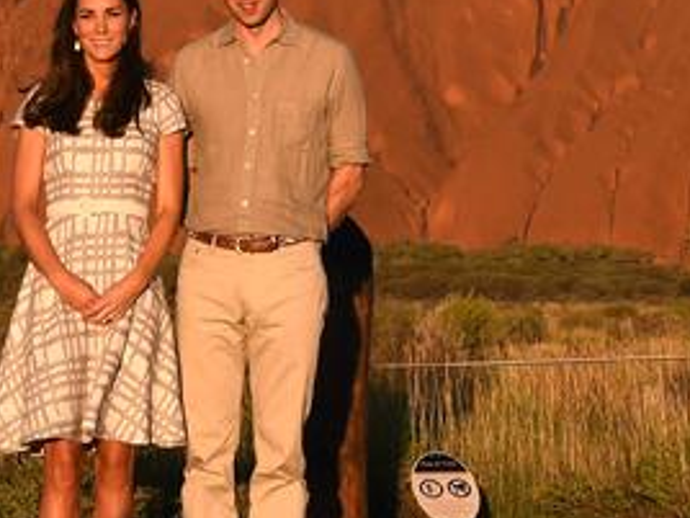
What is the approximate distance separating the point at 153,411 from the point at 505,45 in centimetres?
4919

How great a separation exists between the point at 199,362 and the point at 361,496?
133 centimetres

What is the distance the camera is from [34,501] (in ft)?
22.0

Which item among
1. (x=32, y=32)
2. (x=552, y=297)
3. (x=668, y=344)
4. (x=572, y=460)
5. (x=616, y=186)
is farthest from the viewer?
(x=32, y=32)

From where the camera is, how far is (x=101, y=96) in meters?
4.62

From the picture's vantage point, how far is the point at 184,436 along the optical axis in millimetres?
4633

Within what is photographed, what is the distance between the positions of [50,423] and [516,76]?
161 ft

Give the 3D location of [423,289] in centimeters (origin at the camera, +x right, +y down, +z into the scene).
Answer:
(183, 72, 3513)

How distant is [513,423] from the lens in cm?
759

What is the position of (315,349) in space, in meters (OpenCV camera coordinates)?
(-0.09, 0.28, 4.77)

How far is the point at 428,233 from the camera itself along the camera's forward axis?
161 ft

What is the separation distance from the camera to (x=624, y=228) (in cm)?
4625

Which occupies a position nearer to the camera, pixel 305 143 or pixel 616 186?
pixel 305 143

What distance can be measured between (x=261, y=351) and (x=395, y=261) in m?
36.8

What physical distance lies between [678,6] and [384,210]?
1193 centimetres

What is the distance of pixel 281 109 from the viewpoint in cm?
470

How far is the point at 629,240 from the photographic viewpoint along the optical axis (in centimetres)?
4621

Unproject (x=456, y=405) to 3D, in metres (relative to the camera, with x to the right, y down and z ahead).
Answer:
(0.68, 0.89, 9.18)

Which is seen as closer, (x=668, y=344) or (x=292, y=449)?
(x=292, y=449)

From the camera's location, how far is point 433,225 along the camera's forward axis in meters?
48.9

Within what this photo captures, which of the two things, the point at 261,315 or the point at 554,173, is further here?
the point at 554,173

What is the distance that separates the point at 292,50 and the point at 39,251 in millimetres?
984

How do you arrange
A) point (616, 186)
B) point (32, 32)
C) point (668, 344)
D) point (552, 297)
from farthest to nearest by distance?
point (32, 32)
point (616, 186)
point (552, 297)
point (668, 344)
